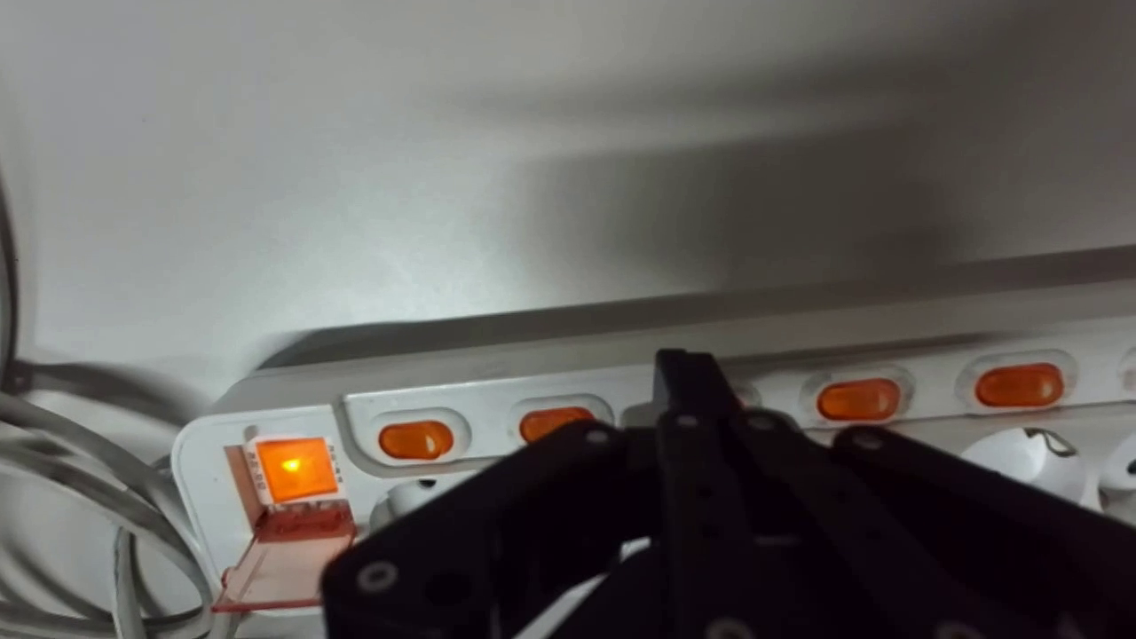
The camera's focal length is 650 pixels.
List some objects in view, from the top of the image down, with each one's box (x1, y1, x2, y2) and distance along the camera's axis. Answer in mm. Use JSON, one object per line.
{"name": "white power strip", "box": [172, 287, 1136, 581], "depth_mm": 179}
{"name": "white cable", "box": [0, 393, 239, 639], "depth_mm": 213}

